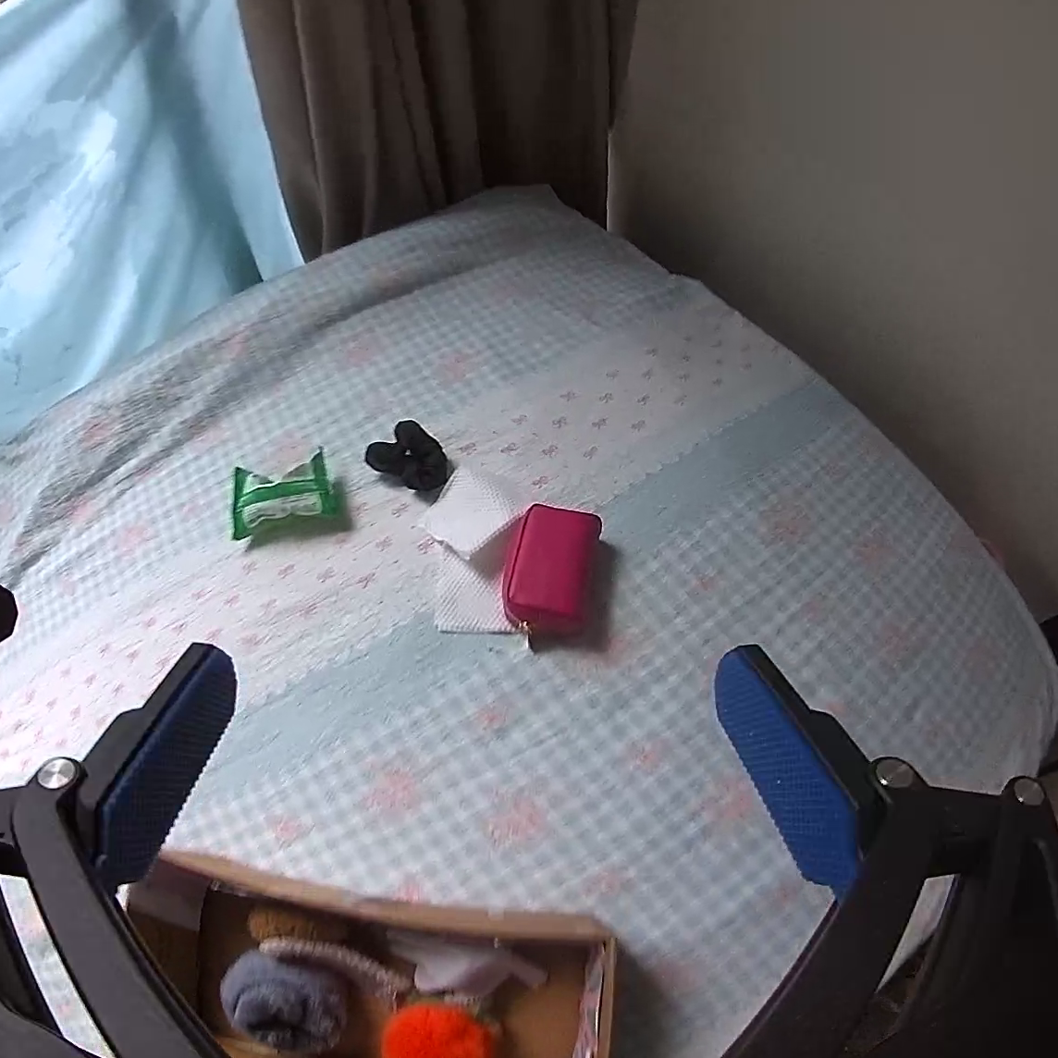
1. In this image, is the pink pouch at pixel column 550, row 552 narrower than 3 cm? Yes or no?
No
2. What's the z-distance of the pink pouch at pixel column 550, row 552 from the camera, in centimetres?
44.2
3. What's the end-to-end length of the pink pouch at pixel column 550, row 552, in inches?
4.1
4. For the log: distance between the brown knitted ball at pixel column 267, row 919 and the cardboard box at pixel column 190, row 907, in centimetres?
8.4
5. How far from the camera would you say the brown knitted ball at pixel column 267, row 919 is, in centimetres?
27.5
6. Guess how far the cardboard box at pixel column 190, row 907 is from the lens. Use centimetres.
29.8
